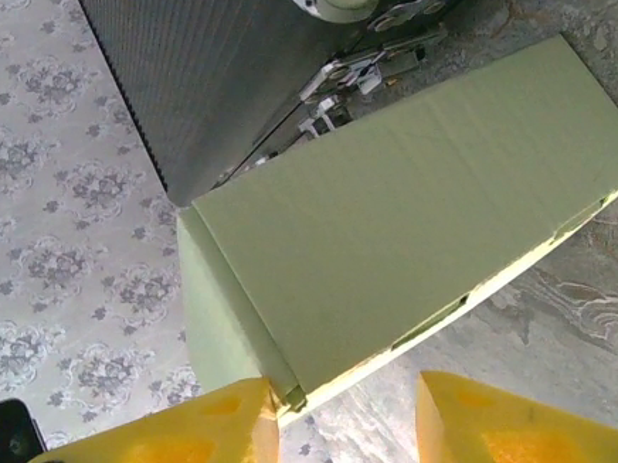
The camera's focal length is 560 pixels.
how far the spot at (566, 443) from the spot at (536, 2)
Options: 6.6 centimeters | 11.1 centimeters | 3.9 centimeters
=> 11.1 centimeters
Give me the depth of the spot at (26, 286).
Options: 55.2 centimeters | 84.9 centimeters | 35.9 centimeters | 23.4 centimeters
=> 55.2 centimeters
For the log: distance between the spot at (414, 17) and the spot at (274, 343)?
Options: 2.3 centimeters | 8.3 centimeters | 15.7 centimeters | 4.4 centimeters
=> 8.3 centimeters
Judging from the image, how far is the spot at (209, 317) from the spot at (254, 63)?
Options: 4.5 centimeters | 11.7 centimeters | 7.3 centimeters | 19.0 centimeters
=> 7.3 centimeters
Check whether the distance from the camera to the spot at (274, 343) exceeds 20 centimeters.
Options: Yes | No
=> No
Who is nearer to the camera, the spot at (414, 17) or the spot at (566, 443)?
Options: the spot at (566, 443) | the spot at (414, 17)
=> the spot at (566, 443)
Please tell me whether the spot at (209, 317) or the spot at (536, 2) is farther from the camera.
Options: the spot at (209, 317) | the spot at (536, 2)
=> the spot at (536, 2)
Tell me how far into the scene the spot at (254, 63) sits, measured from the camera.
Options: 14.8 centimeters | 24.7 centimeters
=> 14.8 centimeters
